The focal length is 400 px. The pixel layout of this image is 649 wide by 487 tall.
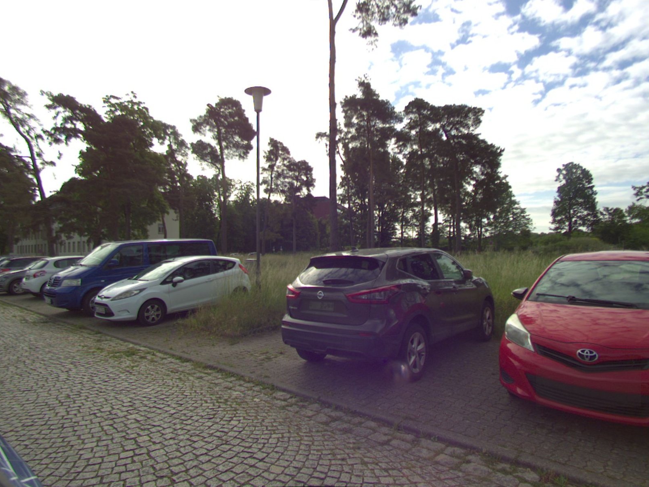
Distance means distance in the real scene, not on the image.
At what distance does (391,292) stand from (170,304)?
634 cm

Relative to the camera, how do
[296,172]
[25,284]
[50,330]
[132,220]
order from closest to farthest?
[50,330] → [25,284] → [132,220] → [296,172]

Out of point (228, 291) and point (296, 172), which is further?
point (296, 172)

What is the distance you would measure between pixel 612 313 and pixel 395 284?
2.02m

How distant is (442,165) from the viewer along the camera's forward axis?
175 feet

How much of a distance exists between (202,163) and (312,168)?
19727mm

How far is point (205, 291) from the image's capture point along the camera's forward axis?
392 inches

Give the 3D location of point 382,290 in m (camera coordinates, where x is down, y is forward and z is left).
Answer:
(0.52, 4.60, -0.66)

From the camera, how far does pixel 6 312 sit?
37.6ft

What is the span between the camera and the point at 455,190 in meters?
49.2

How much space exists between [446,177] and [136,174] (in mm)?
33743

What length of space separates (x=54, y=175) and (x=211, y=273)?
43.3 meters

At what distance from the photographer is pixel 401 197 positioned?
216 ft

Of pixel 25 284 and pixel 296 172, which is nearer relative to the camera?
pixel 25 284

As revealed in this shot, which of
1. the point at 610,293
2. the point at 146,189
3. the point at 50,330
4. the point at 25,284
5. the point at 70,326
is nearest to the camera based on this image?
the point at 610,293

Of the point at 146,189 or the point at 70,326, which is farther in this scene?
the point at 146,189

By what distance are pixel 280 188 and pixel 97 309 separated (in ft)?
211

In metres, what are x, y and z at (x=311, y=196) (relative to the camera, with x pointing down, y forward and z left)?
(-7.90, 69.75, 2.23)

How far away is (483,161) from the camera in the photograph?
48.2 metres

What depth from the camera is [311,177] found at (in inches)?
2860

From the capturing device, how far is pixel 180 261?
392 inches

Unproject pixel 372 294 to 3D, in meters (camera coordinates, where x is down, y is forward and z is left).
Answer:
(0.55, 4.52, -0.54)

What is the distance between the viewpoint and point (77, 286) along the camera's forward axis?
1001 cm
